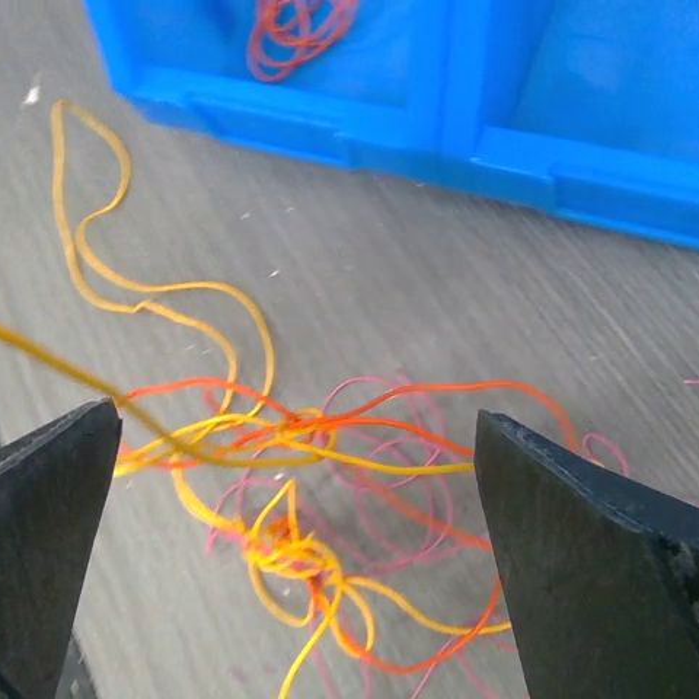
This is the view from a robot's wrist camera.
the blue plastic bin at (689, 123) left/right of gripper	right
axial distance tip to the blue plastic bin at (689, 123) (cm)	15.1
